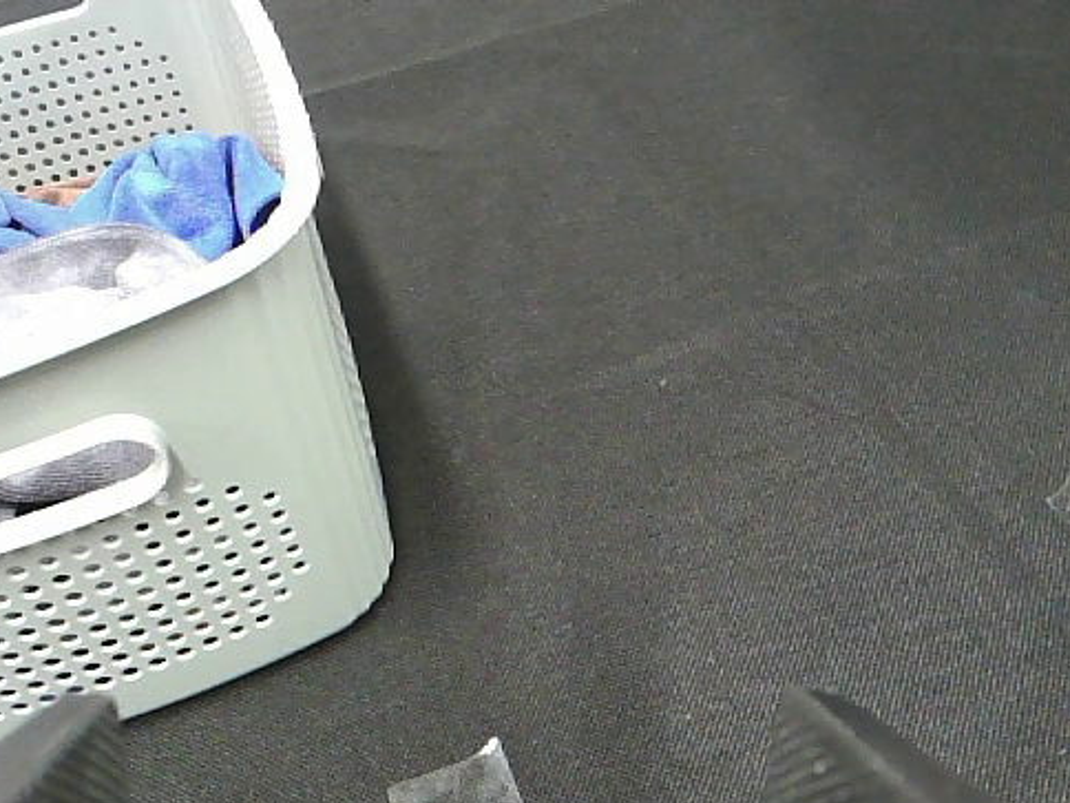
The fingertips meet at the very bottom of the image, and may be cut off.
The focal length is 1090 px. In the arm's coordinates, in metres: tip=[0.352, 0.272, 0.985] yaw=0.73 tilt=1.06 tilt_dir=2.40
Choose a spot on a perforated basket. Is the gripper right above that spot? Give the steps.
Perforated basket: pixel (295, 441)
Spot straight below the gripper: below the image
Error right in the image ≈ -0.070 m
Error up in the image ≈ 0.187 m
Image right, in the arm's axes = (cos(yaw), sin(yaw)) = (cos(0.73), sin(0.73)) = (0.745, 0.667)
Image up, in the arm's axes = (-sin(yaw), cos(yaw)) = (-0.667, 0.745)
Move = error right · image right + error up · image up = -0.070 · (0.745, 0.667) + 0.187 · (-0.667, 0.745) = (-0.177, 0.093) m
Goal = tip + move = (0.352, 0.272) + (-0.177, 0.093) = (0.175, 0.365) m
Distance to move = √((-0.177)² + 0.093²) = 0.200 m
Lined up (within 0.02 m)? 0.200 ≥ 0.02, so no
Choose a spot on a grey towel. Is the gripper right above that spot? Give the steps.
Grey towel: pixel (40, 286)
Spot straight below the gripper: below the image
Error right in the image ≈ -0.214 m
Error up in the image ≈ 0.338 m
Image right, in the arm's axes = (cos(yaw), sin(yaw)) = (cos(0.73), sin(0.73)) = (0.745, 0.667)
Image up, in the arm's axes = (-sin(yaw), cos(yaw)) = (-0.667, 0.745)
Move = error right · image right + error up · image up = -0.214 · (0.745, 0.667) + 0.338 · (-0.667, 0.745) = (-0.385, 0.109) m
Goal = tip + move = (0.352, 0.272) + (-0.385, 0.109) = (-0.033, 0.381) m
Distance to move = √((-0.385)² + 0.109²) = 0.400 m
Lined up (within 0.02 m)? 0.400 ≥ 0.02, so no
